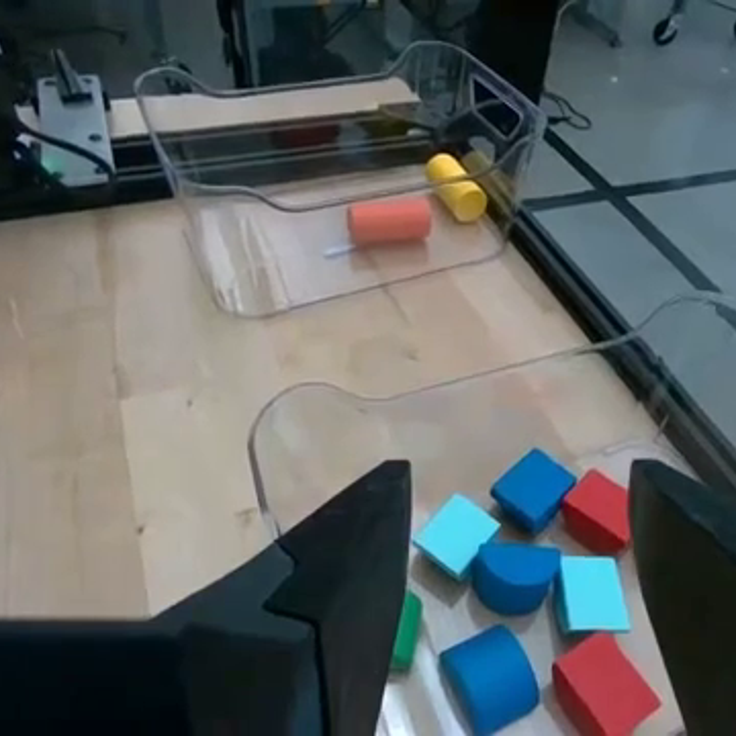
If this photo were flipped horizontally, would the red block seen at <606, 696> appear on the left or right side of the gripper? Left
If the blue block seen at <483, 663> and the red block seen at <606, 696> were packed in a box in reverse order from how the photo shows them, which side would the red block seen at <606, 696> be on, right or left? Left
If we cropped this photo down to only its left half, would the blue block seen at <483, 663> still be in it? No
